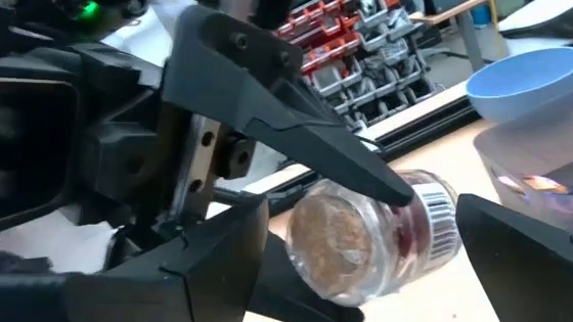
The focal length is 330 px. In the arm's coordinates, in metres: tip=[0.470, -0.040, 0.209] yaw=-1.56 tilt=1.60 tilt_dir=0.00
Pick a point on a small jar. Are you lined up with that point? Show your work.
Small jar: pixel (370, 232)
Going straight down, the gripper lands at: (361, 205)
Offset right in the picture ≈ 0.002 m
Offset up in the picture ≈ -0.019 m
Picture right, in the arm's axes = (cos(yaw), sin(yaw)) = (cos(-1.56), sin(-1.56)) = (0.011, -1.000)
Picture up, in the arm's axes = (-sin(yaw), cos(yaw)) = (1.000, 0.011)
Move = offset right * picture right + offset up * picture up = 0.002 * (0.011, -1.000) + (-0.019) * (1.000, 0.011) = (-0.019, -0.002) m
Goal = tip + move = (0.470, -0.040) + (-0.019, -0.002) = (0.451, -0.042) m
Length of the move = sqrt((-0.019)^2 + (-0.002)^2) = 0.019 m
Lined up (within 0.02 m)? 0.019 < 0.02, so yes
